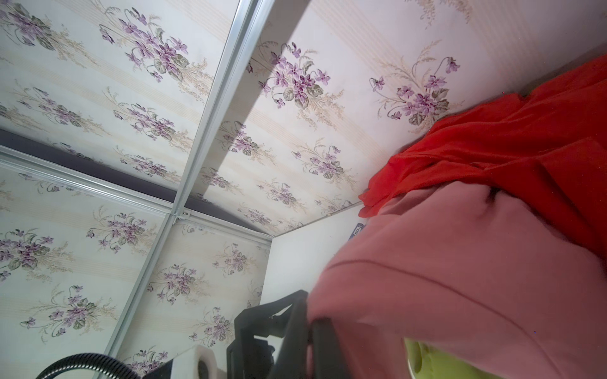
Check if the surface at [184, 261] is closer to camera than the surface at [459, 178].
no

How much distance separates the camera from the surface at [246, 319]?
24.4 cm.

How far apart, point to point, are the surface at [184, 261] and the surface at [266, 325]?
Best guess: 64.0 cm.

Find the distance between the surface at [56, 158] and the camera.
It's about 66.3 cm away.

